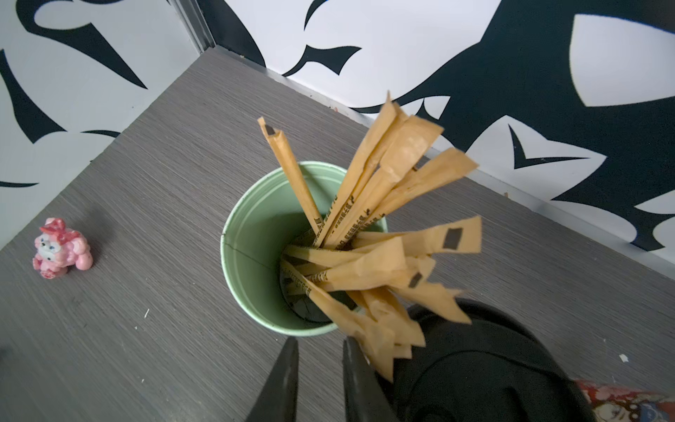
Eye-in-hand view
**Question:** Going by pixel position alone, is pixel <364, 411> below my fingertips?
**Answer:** yes

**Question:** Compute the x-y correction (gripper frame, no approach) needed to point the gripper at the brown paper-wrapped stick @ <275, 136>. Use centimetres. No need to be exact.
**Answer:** 3 centimetres to the left / 6 centimetres up

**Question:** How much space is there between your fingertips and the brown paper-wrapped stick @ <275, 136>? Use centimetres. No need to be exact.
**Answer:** 11 centimetres

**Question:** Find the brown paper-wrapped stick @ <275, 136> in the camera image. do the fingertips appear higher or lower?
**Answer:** lower

